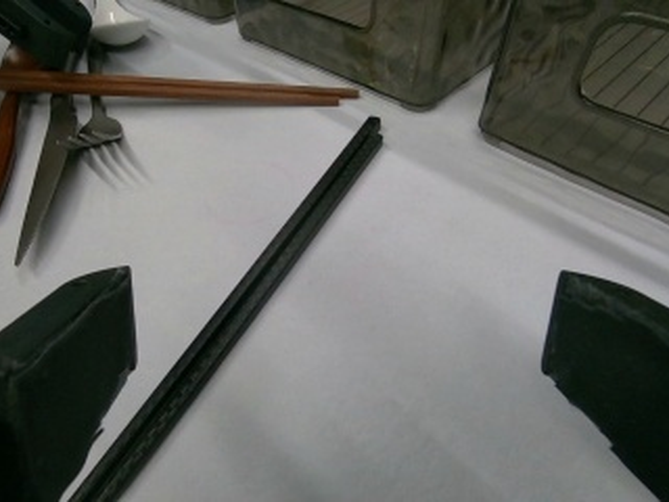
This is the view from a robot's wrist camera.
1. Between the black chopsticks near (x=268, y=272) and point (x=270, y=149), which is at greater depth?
Point (x=270, y=149)
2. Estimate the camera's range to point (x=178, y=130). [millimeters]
228 mm
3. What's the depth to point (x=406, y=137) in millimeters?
217 mm
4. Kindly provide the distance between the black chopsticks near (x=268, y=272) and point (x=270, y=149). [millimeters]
76 mm
